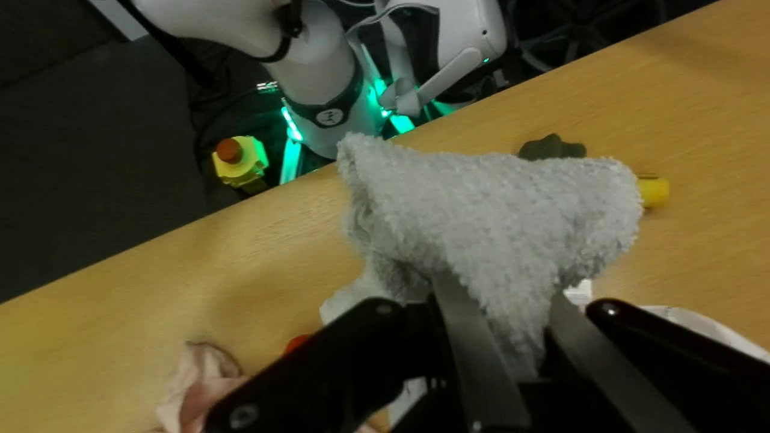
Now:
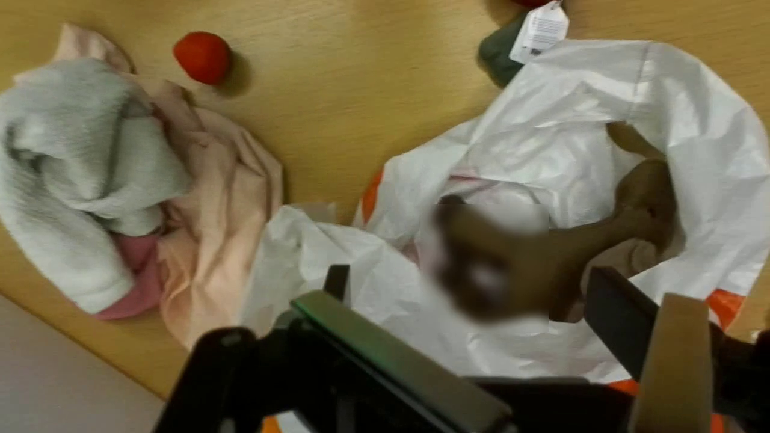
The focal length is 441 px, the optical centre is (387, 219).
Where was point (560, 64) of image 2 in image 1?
hidden
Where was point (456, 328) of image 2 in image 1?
out of view
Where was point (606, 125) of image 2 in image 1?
hidden
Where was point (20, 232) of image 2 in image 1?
out of view
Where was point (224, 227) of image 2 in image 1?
out of view
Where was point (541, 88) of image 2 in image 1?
hidden
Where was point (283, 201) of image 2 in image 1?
out of view
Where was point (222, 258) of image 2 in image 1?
out of view
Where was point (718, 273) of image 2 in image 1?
out of view
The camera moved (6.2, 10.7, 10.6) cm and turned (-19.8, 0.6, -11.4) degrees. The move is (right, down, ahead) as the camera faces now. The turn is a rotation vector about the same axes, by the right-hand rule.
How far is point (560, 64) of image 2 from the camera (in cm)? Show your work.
In image 1: hidden, so can't triangulate
Estimated depth ≈ 34.3 cm
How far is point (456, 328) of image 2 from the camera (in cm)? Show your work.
In image 1: out of view, so can't triangulate
Estimated depth ≈ 32.5 cm
